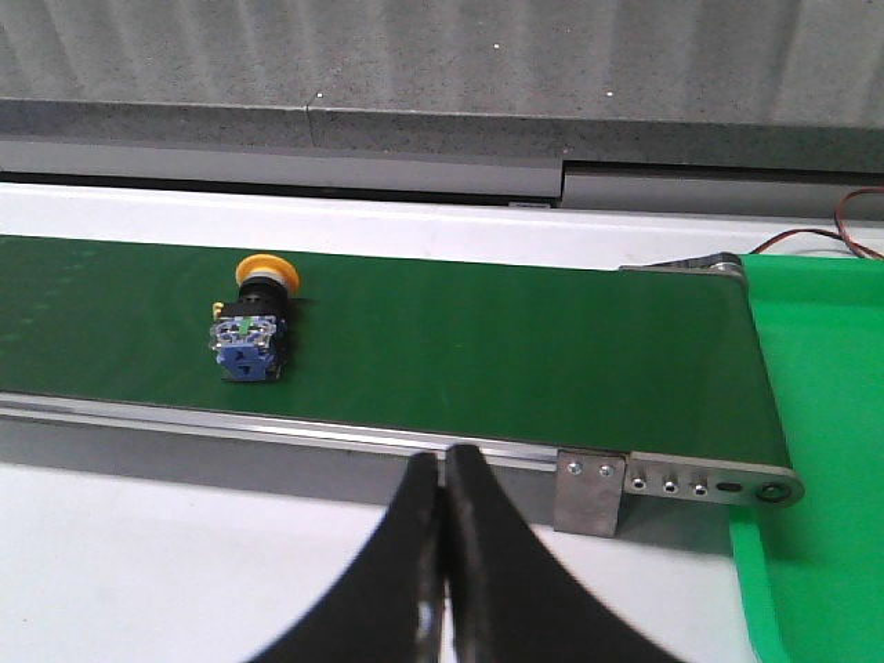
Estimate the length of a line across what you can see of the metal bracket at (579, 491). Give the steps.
Physical size ≈ 3.3 cm
Endpoints: (556, 489), (620, 497)
Apparent size = sqrt((620 - 556)^2 + (497 - 489)^2) = 64 px
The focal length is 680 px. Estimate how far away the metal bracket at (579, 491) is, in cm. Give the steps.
Depth = focal length * physical size / apparent size = 680 * 3.3 / 64 = 35.1 cm
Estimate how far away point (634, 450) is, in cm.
33.7
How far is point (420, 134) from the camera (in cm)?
60.0
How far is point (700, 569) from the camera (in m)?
0.366
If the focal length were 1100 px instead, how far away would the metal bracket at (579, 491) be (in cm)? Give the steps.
Depth = focal length * physical size / apparent size = 1100 * 3.3 / 64 = 56.7 cm
